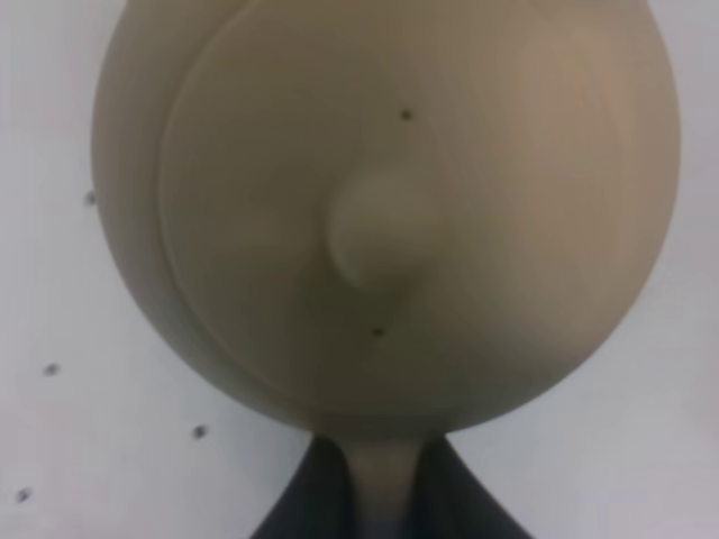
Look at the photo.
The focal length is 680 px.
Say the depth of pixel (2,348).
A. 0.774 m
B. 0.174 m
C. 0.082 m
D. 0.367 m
D.
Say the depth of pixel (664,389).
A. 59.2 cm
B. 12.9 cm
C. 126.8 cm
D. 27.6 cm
D.
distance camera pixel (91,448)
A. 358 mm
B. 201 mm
A.
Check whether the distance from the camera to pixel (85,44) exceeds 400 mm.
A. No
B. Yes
A.
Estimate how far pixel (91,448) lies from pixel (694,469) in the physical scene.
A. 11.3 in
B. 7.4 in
A.
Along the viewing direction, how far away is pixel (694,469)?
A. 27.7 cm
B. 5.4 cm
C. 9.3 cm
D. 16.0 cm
A.
